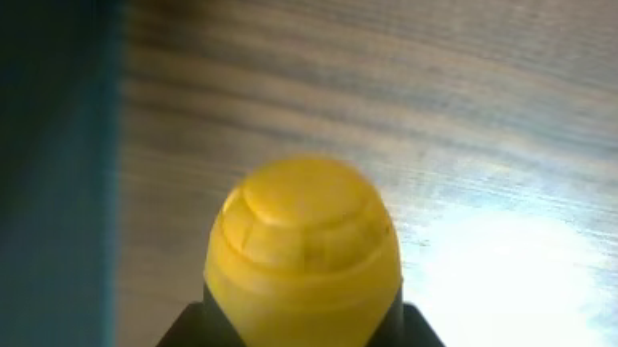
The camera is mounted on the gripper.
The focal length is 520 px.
[INFO] point (420, 127) range from camera: 16.2 centimetres
[INFO] point (570, 101) z-depth: 15.9 centimetres
[INFO] point (250, 112) depth value: 15.9 centimetres
